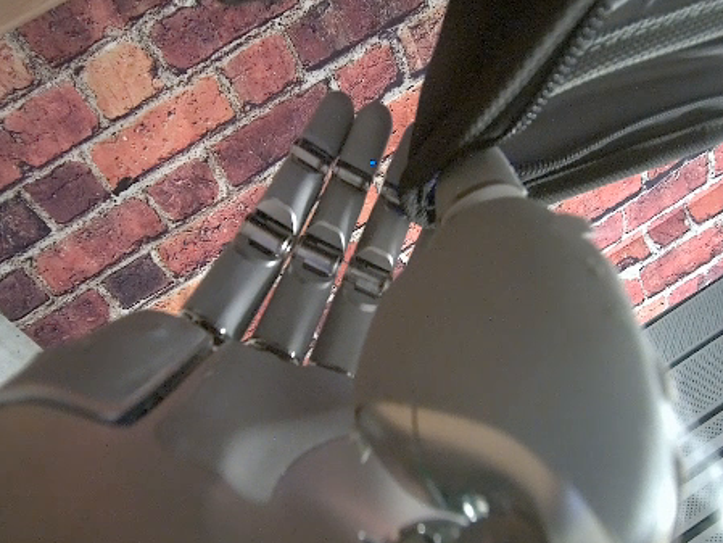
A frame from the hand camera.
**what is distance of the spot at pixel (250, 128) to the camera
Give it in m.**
0.508 m

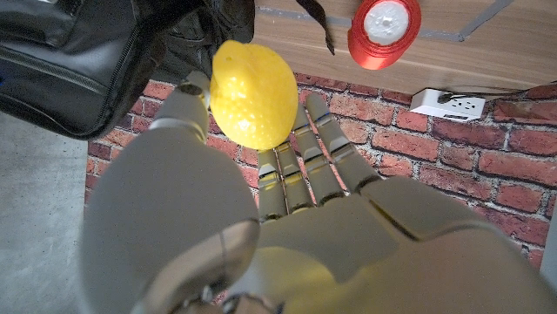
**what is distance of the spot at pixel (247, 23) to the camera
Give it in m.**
0.284 m

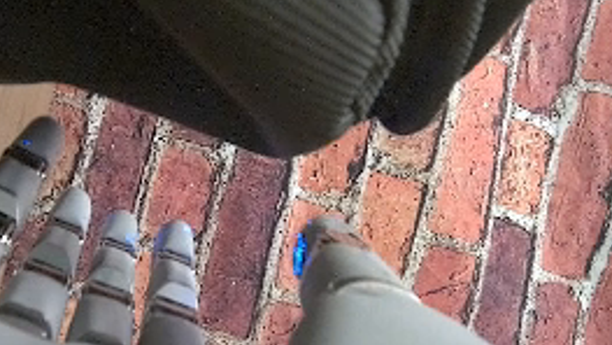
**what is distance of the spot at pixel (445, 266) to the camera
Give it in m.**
0.583 m

